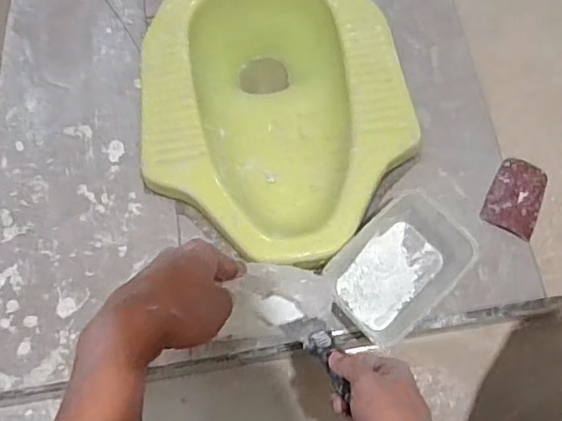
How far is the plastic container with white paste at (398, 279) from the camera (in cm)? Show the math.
Opposite edges: (342, 318), (446, 215)
Real size ≈ 17.9 cm
Apparent size = √((446 - 342)² + (318 - 215)²) = 146 px
Focal length ≈ 570 px
Depth = focal length × real size / apparent size = 570 × 17.9 / 146 = 69.9 cm
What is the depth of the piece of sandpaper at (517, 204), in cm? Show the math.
Opposite edges: (532, 164), (502, 229)
Real size ≈ 9.5 cm
Apparent size = √((532 - 502)² + (229 - 164)²) = 72 px
Depth = focal length × real size / apparent size = 570 × 9.5 / 72 = 75.2 cm
